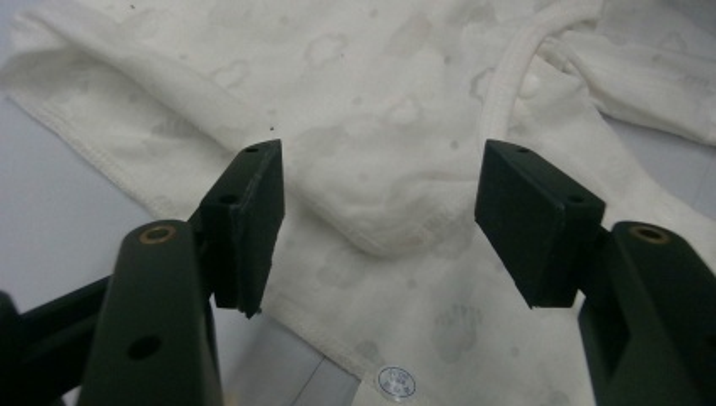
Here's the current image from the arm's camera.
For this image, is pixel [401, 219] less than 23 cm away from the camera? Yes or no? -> yes
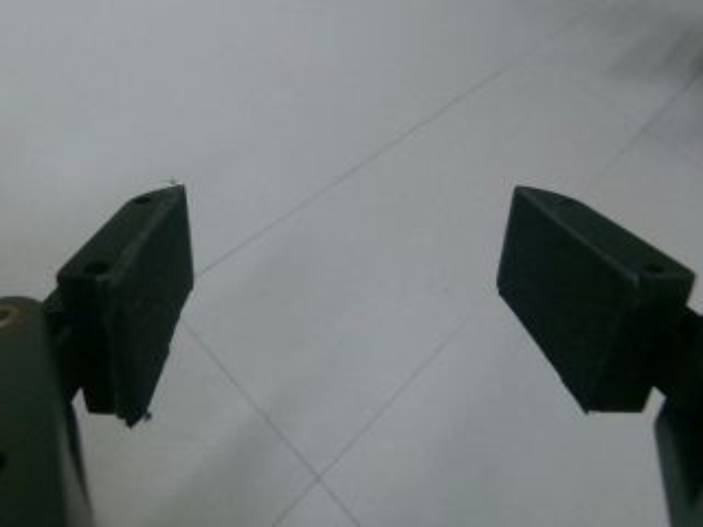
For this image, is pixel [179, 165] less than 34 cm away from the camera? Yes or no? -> yes
